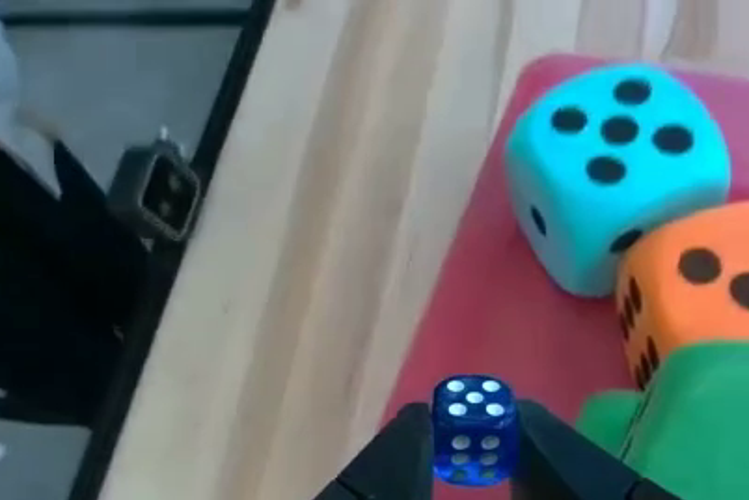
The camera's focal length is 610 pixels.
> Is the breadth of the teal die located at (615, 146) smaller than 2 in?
no
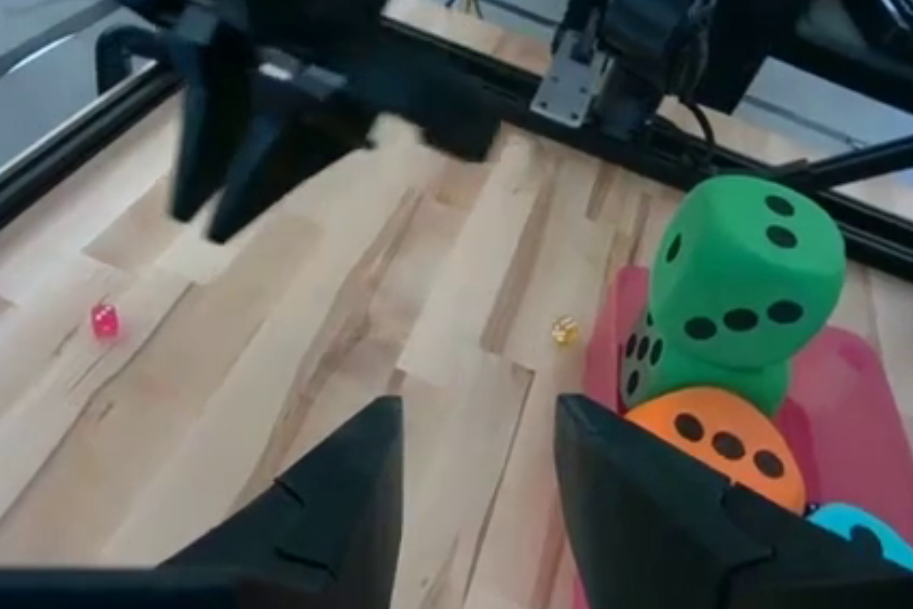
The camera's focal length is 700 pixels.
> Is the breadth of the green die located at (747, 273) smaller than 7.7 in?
yes
